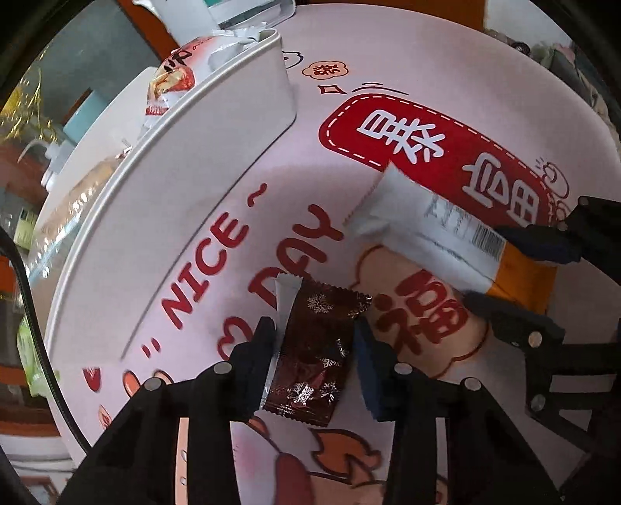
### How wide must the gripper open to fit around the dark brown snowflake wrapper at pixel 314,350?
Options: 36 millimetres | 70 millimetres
36 millimetres

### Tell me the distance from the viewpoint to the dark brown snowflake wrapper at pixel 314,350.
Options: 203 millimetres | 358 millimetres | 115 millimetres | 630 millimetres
115 millimetres

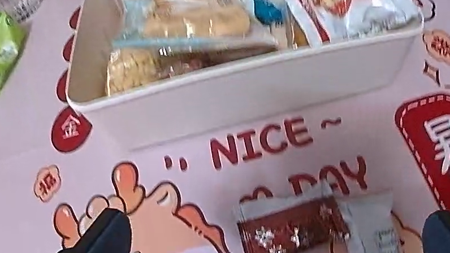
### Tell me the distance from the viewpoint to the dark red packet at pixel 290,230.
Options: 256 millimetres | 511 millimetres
256 millimetres

